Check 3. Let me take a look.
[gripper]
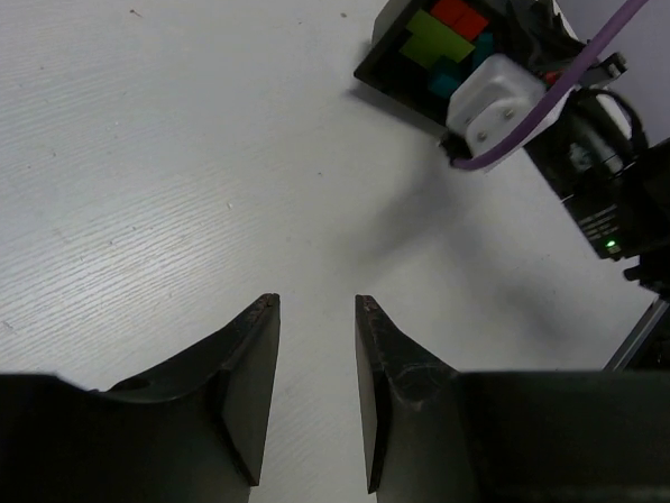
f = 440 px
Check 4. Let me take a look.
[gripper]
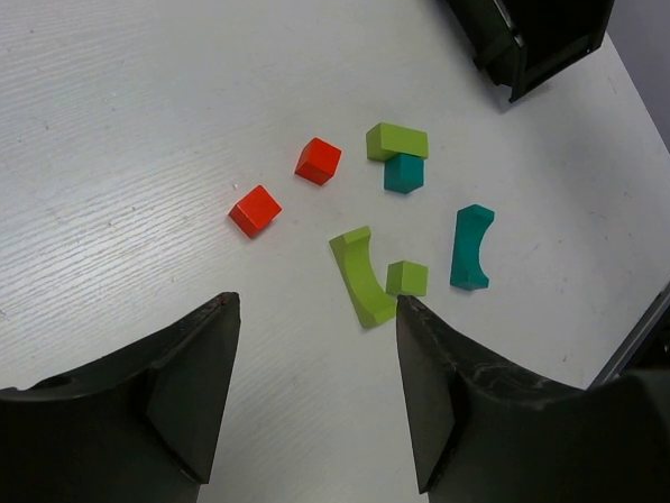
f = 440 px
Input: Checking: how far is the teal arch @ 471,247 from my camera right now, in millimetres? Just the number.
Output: 417
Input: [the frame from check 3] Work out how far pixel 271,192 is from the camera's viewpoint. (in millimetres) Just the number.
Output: 372
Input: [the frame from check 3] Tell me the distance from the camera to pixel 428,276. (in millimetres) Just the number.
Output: 422
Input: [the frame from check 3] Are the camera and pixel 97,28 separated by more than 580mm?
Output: no
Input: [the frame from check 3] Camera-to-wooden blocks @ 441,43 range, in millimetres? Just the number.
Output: 418
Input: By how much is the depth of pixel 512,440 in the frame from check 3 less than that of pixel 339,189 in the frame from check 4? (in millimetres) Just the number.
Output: 344
